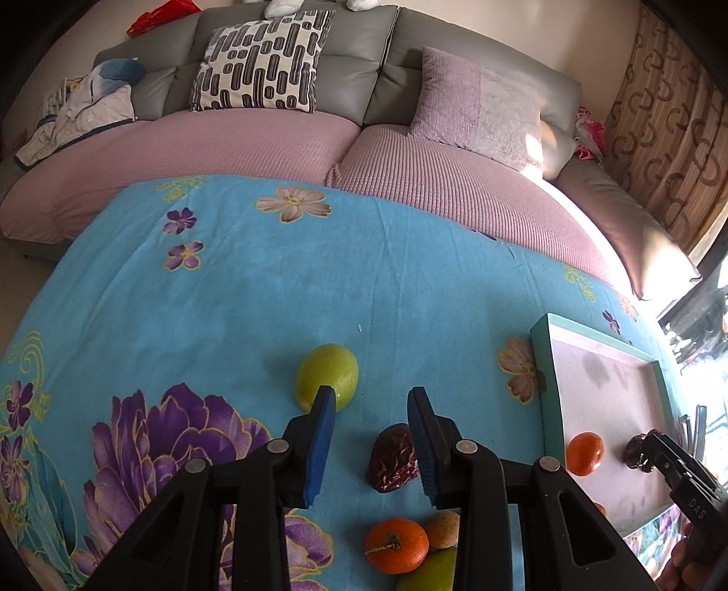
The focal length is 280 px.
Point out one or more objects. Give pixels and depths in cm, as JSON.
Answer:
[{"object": "floral turquoise counter", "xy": [205, 309], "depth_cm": 19.8}, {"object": "wrinkled brown date", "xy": [392, 458], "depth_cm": 14.5}]

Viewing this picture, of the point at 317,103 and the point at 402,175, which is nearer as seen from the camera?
the point at 402,175

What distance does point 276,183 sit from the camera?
12.74 inches

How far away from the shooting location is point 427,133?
580 millimetres

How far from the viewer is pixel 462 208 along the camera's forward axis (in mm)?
404

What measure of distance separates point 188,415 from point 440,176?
50.2cm

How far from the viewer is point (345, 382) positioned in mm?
169

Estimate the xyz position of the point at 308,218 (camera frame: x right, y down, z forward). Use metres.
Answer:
(-0.067, -0.113, 0.291)

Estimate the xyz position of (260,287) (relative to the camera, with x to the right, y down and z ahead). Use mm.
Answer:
(-92, -29, 223)

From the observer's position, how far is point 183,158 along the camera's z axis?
35.8cm

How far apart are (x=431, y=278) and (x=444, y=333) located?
6.5 cm

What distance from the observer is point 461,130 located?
1.847 feet

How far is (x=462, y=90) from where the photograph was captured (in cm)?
53.0

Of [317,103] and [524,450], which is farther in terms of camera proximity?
[317,103]

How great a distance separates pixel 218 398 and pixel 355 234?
211 millimetres

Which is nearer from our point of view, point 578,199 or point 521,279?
point 521,279

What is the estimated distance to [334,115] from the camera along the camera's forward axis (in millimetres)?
672

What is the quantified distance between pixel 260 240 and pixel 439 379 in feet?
0.692
